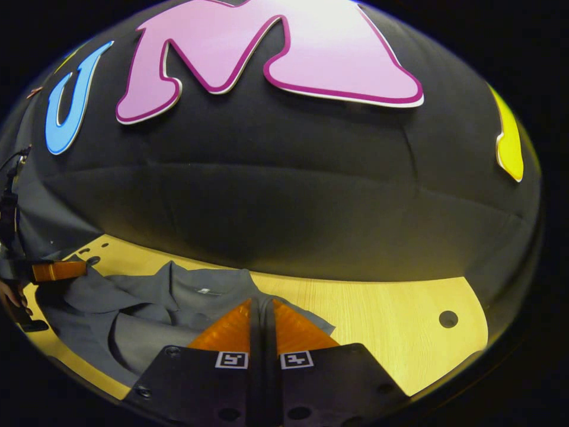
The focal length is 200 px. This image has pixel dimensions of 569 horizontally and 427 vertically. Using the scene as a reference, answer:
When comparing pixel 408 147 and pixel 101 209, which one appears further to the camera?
pixel 101 209

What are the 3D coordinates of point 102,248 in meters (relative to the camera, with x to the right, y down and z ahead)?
(-0.545, 0.118, 0.369)

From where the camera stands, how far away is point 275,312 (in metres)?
0.113

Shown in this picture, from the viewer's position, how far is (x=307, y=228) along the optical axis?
0.247 metres

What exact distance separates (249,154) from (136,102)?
168mm

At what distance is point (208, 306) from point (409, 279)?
378 millimetres

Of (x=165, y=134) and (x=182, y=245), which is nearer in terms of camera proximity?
(x=165, y=134)

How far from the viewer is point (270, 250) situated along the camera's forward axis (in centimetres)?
28.9

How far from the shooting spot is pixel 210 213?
24.9 centimetres

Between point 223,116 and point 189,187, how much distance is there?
11.5cm

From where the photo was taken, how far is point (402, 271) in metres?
0.289

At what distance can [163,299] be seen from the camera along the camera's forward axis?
0.245m

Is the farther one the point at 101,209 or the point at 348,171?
the point at 101,209

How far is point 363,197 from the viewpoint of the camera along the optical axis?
0.205 meters

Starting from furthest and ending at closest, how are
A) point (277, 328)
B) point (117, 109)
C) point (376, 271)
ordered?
point (376, 271)
point (117, 109)
point (277, 328)

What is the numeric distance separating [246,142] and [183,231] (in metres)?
0.211

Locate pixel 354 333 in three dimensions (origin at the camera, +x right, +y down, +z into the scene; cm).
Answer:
(11.3, 19.8, 21.7)

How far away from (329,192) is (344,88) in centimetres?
12.6

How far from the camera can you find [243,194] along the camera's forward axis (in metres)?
0.222

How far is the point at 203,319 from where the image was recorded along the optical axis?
0.728 ft

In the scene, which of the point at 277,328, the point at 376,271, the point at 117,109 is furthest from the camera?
the point at 376,271

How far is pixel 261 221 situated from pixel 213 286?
6.70 inches

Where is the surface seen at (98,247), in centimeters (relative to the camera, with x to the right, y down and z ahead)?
(-57.3, 11.7, 37.0)
